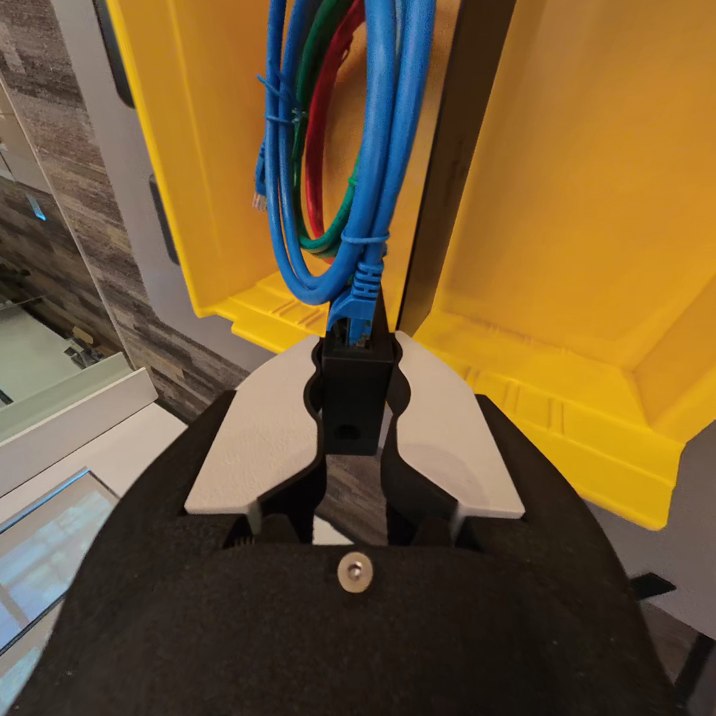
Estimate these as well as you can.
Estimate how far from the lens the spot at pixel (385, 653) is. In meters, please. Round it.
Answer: Roughly 0.04 meters.
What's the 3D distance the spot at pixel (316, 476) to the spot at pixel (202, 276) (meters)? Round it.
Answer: Straight line: 0.19 meters.
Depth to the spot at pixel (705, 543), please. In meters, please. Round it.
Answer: Estimated at 0.22 meters.
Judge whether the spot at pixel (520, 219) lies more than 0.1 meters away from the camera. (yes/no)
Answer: Yes
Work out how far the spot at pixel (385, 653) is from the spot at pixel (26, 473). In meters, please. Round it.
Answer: Straight line: 3.43 meters.
